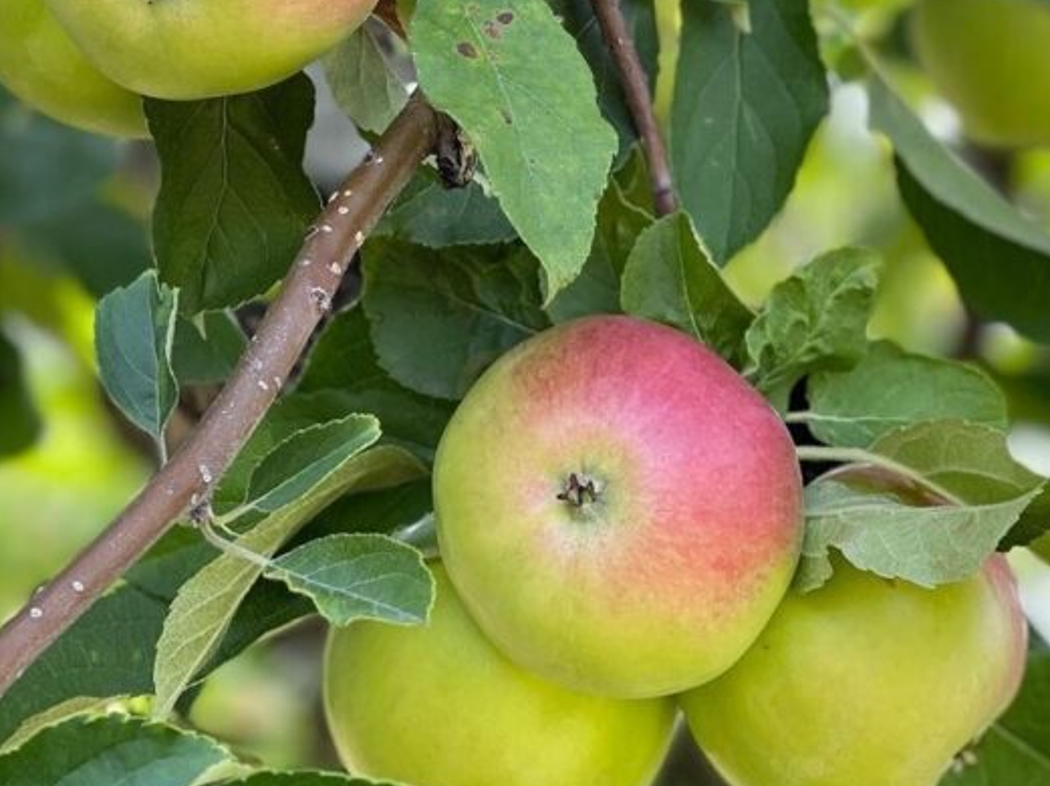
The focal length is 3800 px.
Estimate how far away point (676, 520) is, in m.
0.724
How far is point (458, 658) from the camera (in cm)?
75.6
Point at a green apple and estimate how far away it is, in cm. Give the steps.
Position in the image: (617, 508)
Opposite edges: (531, 339), (708, 678)
Apparent size = √((708 - 531)² + (678 - 339)²) = 382 px
Actual size ≈ 7.4 cm
Depth = focal length × actual size / apparent size = 3800 × 7.4 / 382 = 73.6 cm
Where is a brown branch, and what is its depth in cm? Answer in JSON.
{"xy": [174, 474], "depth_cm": 70.2}
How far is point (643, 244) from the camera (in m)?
0.777
